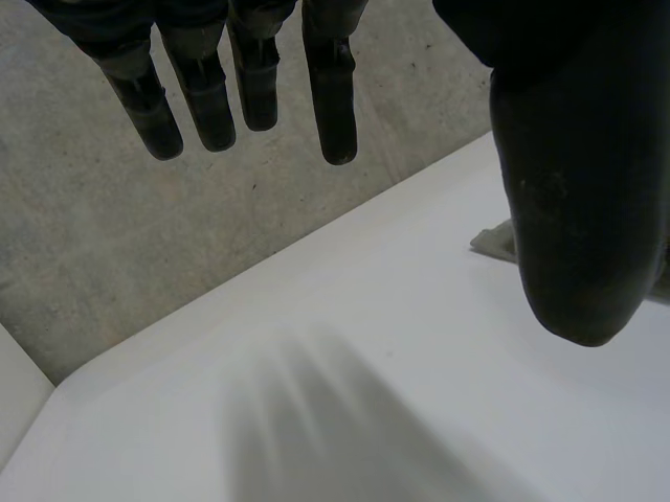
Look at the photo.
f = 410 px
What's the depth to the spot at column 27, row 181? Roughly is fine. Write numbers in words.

Forty-nine centimetres.

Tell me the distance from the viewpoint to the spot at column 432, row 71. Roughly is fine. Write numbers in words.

Sixty-five centimetres.

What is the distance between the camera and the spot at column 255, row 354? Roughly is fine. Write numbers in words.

Thirty-eight centimetres.

